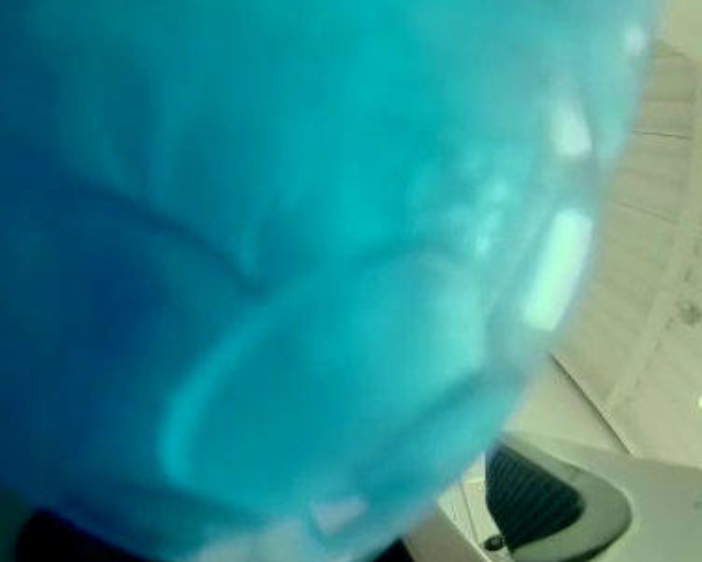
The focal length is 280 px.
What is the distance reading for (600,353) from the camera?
2.536m

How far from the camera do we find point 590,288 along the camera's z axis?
2.740 m

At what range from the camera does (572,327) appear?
3024 millimetres

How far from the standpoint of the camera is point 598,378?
2.518 metres

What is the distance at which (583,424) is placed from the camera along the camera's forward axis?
2327 millimetres

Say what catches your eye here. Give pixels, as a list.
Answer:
- bath mat (198, 168)
